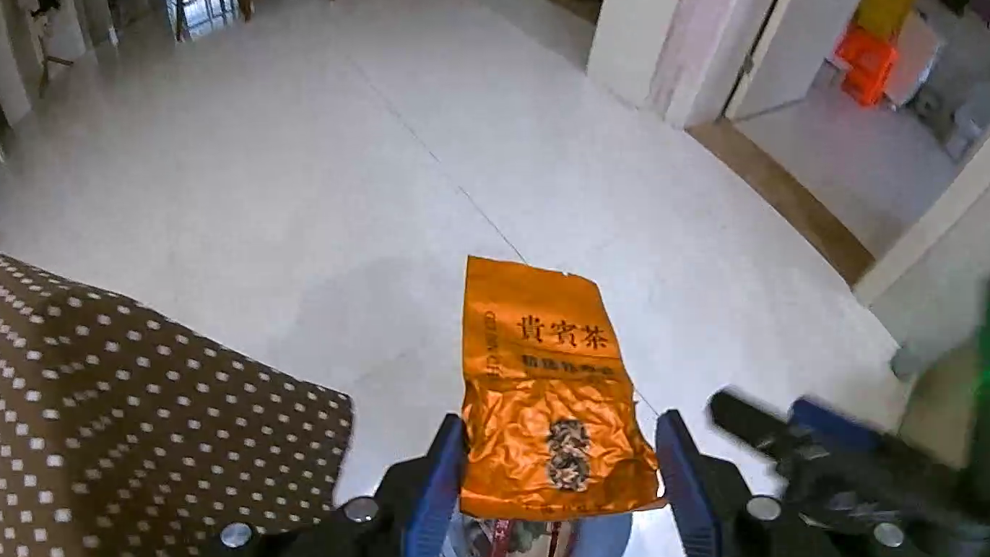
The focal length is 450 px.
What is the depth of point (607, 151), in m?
1.377
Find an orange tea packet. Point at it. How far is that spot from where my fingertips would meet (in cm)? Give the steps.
Where the fingertips would meet: at (560, 428), depth ≈ 13.1 cm
Orange tea packet: at (557, 446), depth ≈ 12.2 cm
Forward = object depth − fingertip depth = 12.2 − 13.1 = -0.9 cm
Right of the fingertips ≈ -0.1 cm
Down from the fingertips ≈ 0.3 cm
Distance = √(forward² + right² + down²) = √((-0.9)² + (-0.1)² + 0.3²) = 1.0 cm
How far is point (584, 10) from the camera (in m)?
2.127
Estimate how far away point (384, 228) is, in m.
1.052
